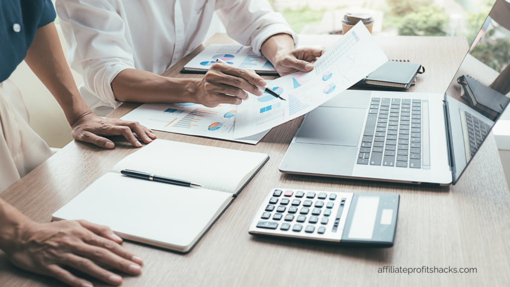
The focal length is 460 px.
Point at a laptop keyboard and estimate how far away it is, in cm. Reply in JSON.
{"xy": [392, 134], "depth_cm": 77.5}
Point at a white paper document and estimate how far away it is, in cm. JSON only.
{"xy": [312, 84], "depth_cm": 88.5}
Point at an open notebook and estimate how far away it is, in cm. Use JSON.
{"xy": [166, 201], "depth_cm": 66.3}
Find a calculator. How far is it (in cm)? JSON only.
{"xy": [328, 217], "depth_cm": 60.6}
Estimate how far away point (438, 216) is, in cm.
61.4
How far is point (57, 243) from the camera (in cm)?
58.8
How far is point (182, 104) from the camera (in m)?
0.99
